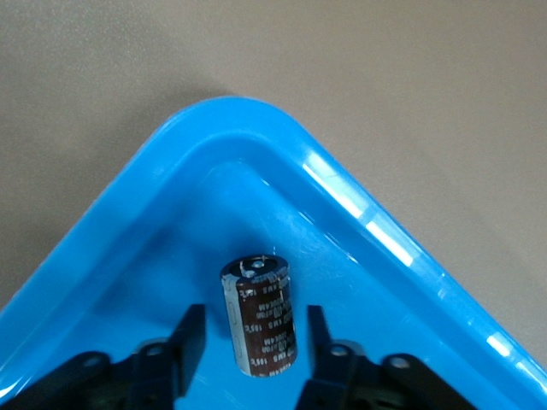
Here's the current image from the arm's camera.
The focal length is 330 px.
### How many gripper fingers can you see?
I can see two gripper fingers.

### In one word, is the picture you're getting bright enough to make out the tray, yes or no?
Yes

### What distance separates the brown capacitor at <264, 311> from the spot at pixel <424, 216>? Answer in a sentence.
Taking depth into account, the brown capacitor at <264, 311> and the spot at pixel <424, 216> are 10.1 cm apart.

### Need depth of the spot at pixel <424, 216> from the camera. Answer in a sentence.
The camera is separated from the spot at pixel <424, 216> by 17.6 cm.

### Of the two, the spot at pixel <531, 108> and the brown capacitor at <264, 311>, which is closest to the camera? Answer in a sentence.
Looking at the spot at pixel <531, 108> and the brown capacitor at <264, 311>, what sits nearer the lens is the brown capacitor at <264, 311>.

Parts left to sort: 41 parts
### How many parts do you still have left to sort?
I have 41 parts left to sort.

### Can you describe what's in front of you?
I see the corner of a glossy blue tray on a plain greyish-beige surface. A small dark brown cylinder with pale printed text and a light stripe is in the tray, between my two black gripper fingers.

